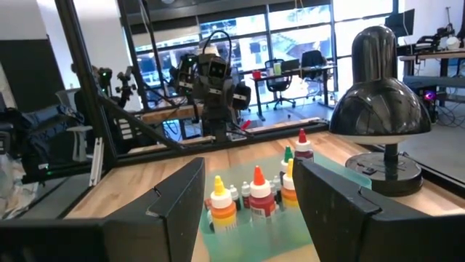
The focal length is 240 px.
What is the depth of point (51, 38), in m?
2.716
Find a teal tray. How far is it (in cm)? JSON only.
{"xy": [262, 239], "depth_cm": 30.1}
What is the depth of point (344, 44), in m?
4.200
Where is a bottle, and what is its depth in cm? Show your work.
Position in the image: (223, 204)
Opposite edges: (211, 205), (232, 200)
Span in the image = √((232 − 211)² + (205 − 200)²) = 22 px
Physical span ≈ 2.7 cm
Depth = focal length × physical span / span in the image = 240 × 2.7 / 22 = 29.5 cm
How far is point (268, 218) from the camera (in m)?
0.296
